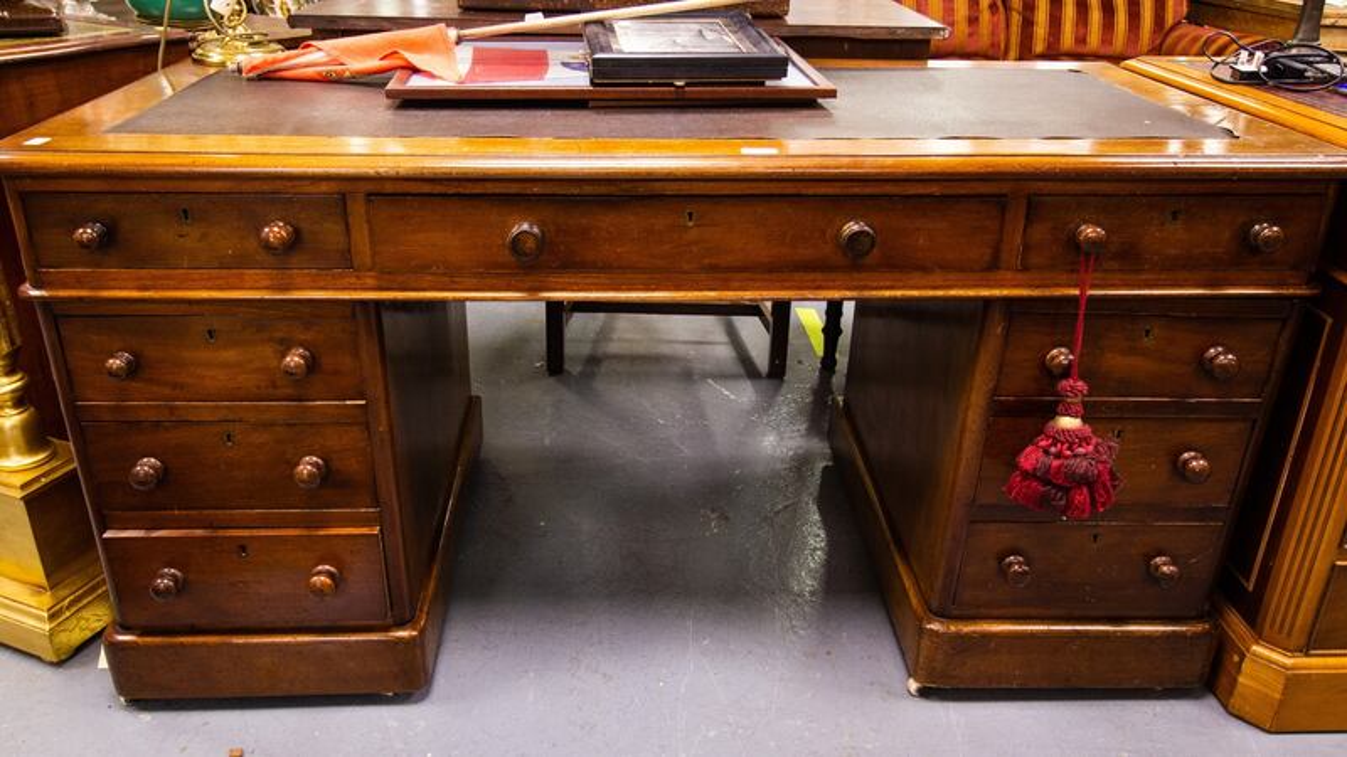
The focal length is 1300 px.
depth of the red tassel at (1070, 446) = 5.6 ft
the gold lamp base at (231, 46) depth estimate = 6.7 ft
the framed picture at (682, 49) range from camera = 6.0 ft
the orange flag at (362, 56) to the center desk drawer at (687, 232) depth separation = 0.9 ft
